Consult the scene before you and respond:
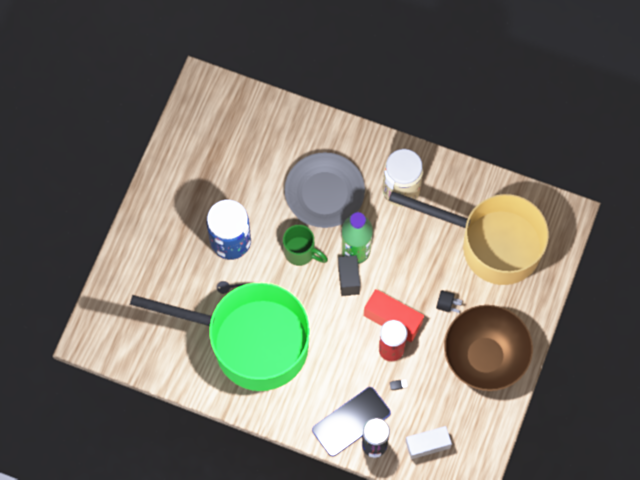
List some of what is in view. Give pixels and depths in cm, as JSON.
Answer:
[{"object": "charger", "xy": [447, 302], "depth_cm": 348.1}]

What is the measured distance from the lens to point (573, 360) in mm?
4280

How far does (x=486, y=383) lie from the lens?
345.0 centimetres

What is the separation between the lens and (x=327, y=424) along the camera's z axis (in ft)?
11.270

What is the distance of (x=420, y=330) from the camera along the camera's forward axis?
350.6 cm

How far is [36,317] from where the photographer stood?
14.167 ft

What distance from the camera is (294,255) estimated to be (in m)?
3.487

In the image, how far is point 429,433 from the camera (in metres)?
3.392

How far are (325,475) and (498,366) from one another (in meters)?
0.856

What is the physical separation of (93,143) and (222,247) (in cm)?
110.4

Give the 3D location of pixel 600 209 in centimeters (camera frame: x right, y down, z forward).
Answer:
(73.0, -7.9, 440.8)

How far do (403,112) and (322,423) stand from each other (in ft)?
4.248

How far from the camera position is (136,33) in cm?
457.1

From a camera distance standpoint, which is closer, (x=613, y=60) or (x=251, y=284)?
(x=251, y=284)

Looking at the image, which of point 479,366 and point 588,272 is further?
point 588,272

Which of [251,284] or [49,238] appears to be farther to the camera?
[49,238]

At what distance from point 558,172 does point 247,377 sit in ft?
4.604

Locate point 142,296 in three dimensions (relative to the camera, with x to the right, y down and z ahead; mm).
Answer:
(-370, 118, 3530)
